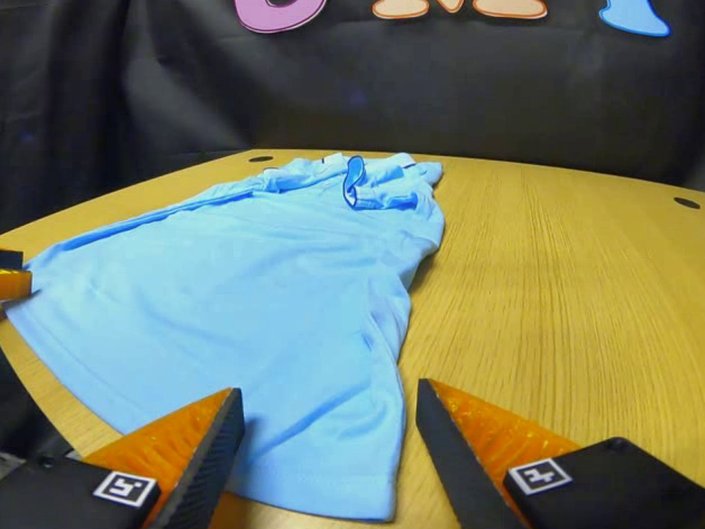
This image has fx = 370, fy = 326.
Need to know the nearer one: point x=326, y=163 or the table at x=615, y=310.

The table at x=615, y=310

Along the optical axis, what's the offset from point x=217, y=418 to point x=421, y=192? Roughly is fine.

31 centimeters

Please determine how far apart point x=212, y=463 and the shirt at x=256, y=310 are. Roughly is fine.

16 centimeters

Quick one: depth of point x=252, y=185? Roughly is fine.

48 centimeters

How far away from the viewer does the shirt at x=256, y=310 sit? Roughly is fine.

24 centimeters

Tell me how far into the scene point x=461, y=439 sits, measured from the camera. Roughly is fine.

10 centimeters

what depth is point x=521, y=465 at
Roughly is fine.

8 centimeters

i need the depth for point x=212, y=463
Roughly is fine.

9 centimeters

